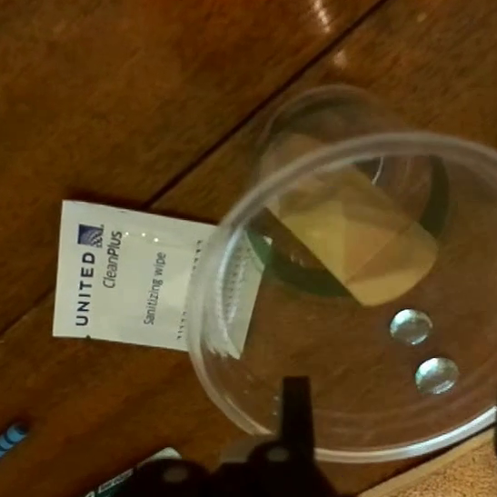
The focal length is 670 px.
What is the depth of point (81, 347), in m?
0.292
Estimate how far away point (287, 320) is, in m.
0.289
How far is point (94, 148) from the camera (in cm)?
23.9
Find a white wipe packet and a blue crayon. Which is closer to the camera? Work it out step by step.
White wipe packet: pixel (127, 250), depth ≈ 26.2 cm
Blue crayon: pixel (6, 441), depth ≈ 31.2 cm
Compare the depths: 26.2 < 31.2
Closer: white wipe packet
